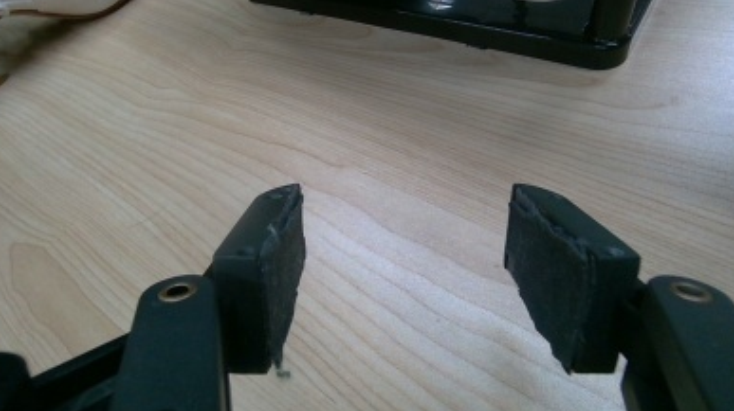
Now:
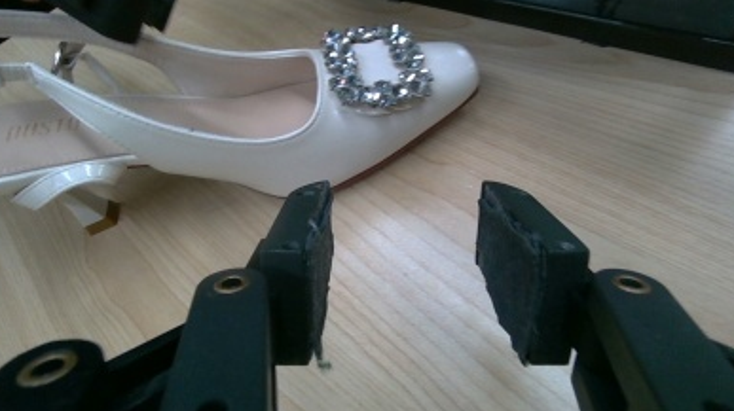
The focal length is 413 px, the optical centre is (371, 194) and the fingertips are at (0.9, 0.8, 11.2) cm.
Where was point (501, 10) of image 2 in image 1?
[400, 20]
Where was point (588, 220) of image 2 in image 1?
[460, 207]
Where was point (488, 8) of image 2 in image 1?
[389, 19]
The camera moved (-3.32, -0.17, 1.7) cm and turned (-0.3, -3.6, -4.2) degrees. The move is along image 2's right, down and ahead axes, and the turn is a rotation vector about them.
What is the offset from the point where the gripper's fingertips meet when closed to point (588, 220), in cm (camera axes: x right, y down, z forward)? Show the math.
Match in image 1: (460, 207)
Lens distortion: small
Corrected for the turn = (460, 207) rotated by (0.3, 3.6, 4.2) degrees = (486, 213)
Disparity in x = 486 - 588 = -102 px
Pixels from centre = 486 - 371 = 115 px
Depth = (focal length * move right - pixels from centre * move ahead) / disparity = (413 * (-3.32) - 115 * 1.7) / (-102) = (-1371.16 - 195.5) / (-102) = -1566.66 / (-102) = 15.4 cm
Right of the camera = (x - centre x) * depth / focal length = (588 - 371) * 15.4 / 413 = 8.1 cm
Down from the camera = (y - centre y) * depth / focal length = (220 - 194) * 15.4 / 413 = 1.0 cm
Offset = (right, down, depth) - fingertips = (8.1, 1.0, 15.4) - (0.9, 0.8, 11.2) = (7.2, 0.2, 4.2) cm
Is that point where the fingertips would close? no
